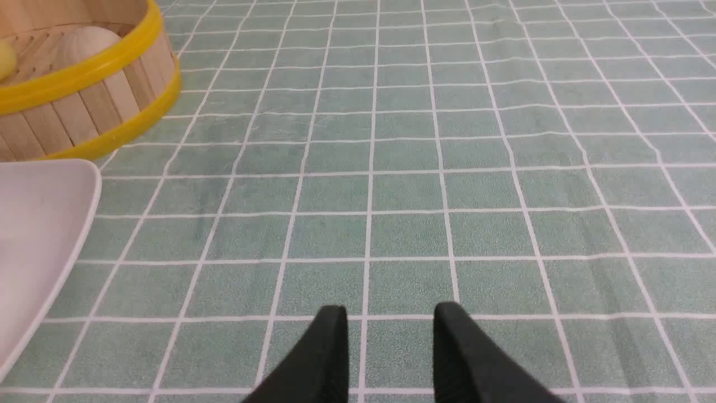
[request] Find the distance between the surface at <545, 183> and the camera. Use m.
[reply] It's roughly 0.34 m from the lens.
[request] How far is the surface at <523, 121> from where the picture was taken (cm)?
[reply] Approximately 39 cm.
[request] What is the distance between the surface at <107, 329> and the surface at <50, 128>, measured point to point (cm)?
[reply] That's roughly 17 cm.
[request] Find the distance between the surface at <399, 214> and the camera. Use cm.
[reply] It's 32 cm away.
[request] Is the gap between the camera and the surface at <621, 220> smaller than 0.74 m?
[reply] Yep.
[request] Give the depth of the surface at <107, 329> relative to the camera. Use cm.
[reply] 27 cm or so.
